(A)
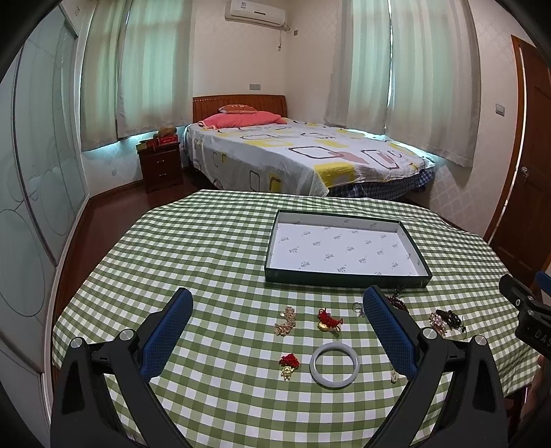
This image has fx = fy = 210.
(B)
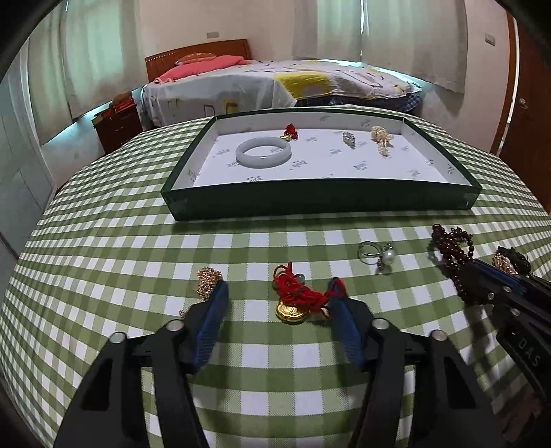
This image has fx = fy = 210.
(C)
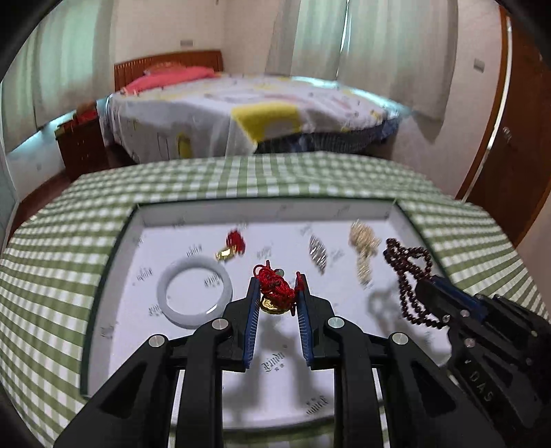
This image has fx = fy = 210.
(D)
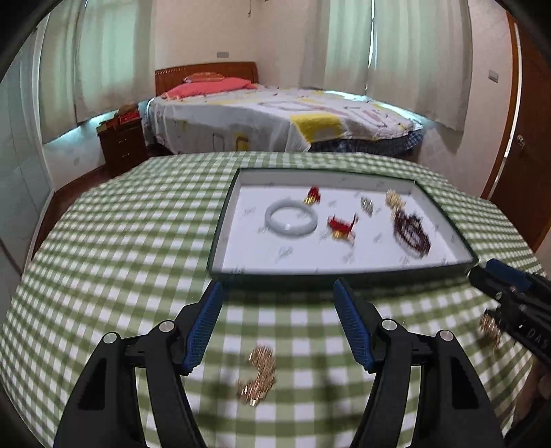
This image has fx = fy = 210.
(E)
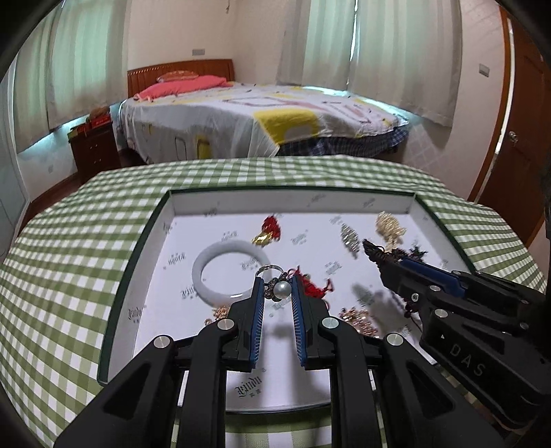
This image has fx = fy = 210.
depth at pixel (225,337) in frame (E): 0.07 metres
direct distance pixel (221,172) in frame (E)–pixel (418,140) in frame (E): 1.61 metres
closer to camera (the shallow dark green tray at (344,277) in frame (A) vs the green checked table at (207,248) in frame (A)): The shallow dark green tray
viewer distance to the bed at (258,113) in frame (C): 0.44 metres
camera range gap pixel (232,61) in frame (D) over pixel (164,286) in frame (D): 1.82 metres
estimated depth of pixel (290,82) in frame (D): 2.00 metres
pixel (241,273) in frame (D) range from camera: 0.17 metres
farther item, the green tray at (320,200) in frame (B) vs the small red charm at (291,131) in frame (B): The small red charm
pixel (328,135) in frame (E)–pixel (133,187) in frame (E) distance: 0.56 metres
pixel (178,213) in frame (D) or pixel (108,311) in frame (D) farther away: Pixel (178,213) in frame (D)
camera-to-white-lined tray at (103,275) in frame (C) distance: 0.13 metres
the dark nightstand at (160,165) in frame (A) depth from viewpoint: 1.86 metres
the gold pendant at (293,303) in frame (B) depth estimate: 0.12 metres
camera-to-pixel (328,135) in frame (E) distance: 0.61 metres
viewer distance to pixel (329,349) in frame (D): 0.15 metres
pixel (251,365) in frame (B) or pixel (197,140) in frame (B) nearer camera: Pixel (251,365) in frame (B)
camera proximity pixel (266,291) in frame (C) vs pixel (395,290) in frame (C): Pixel (266,291) in frame (C)
